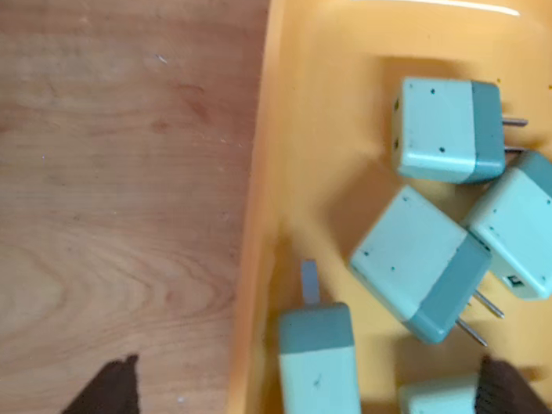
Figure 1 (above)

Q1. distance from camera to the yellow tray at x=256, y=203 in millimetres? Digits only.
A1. 184

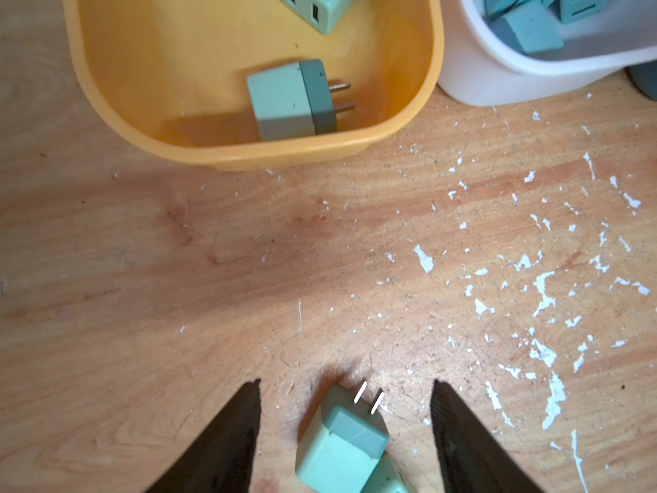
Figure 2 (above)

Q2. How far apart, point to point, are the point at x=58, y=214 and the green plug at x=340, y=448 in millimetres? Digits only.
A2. 215

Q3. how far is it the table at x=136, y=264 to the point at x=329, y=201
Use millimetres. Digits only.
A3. 128

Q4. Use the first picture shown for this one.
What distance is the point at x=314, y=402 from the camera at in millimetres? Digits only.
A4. 197

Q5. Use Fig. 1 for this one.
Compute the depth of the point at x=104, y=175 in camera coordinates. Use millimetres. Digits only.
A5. 253

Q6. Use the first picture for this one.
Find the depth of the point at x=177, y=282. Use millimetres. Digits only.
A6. 244

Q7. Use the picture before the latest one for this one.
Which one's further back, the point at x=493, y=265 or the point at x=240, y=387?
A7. point at x=493, y=265

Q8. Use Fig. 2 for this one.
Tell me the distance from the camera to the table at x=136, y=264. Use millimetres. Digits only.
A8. 181

